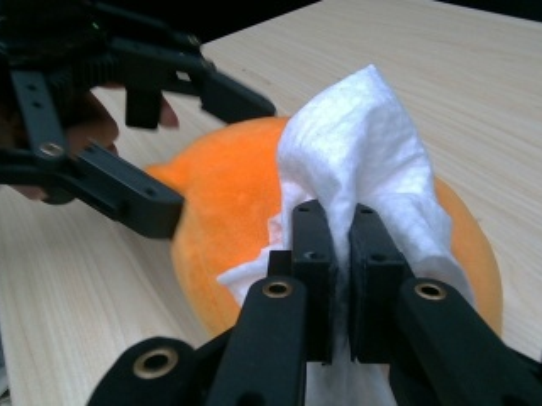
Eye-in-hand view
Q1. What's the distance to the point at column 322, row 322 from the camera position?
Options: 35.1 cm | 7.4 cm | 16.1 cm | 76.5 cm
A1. 7.4 cm

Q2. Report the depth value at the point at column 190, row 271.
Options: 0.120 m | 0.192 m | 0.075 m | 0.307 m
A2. 0.120 m

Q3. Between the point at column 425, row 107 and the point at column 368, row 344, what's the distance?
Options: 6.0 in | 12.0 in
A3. 12.0 in

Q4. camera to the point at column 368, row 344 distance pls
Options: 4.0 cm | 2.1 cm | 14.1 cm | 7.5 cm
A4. 7.5 cm

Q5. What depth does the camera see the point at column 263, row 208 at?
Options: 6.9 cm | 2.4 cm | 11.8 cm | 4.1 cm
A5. 11.8 cm

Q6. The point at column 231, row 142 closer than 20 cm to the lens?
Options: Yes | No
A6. Yes

